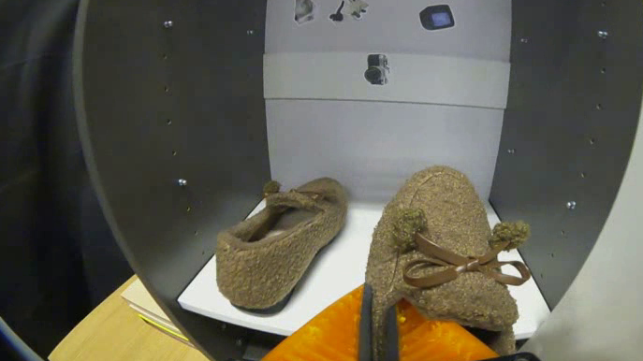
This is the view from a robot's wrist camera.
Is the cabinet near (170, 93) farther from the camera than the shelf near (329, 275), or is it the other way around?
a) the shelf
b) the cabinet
a) the shelf
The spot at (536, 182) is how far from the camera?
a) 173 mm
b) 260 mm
b) 260 mm
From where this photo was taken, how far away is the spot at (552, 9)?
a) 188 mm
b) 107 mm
a) 188 mm
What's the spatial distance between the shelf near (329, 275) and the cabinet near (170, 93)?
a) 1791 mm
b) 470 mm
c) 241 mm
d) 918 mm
c) 241 mm
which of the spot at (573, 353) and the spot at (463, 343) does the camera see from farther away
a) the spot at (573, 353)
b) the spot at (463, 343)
a) the spot at (573, 353)
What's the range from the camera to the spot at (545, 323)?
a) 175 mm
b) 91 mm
a) 175 mm
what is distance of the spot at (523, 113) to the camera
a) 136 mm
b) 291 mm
b) 291 mm
